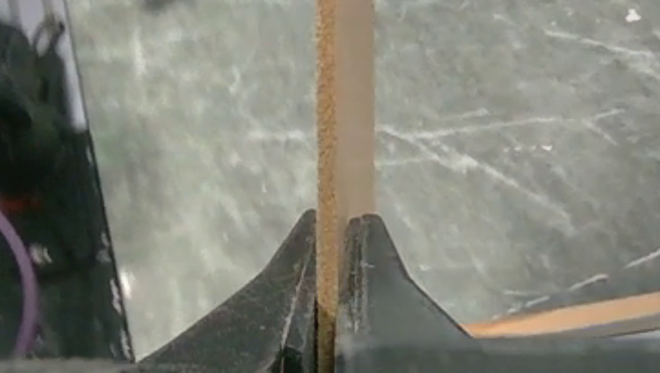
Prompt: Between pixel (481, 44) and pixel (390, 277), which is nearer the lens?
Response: pixel (390, 277)

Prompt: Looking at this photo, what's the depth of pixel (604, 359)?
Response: 3.5 cm

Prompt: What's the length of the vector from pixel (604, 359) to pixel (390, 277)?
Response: 7.3 cm

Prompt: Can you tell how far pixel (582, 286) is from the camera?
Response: 52.5 cm

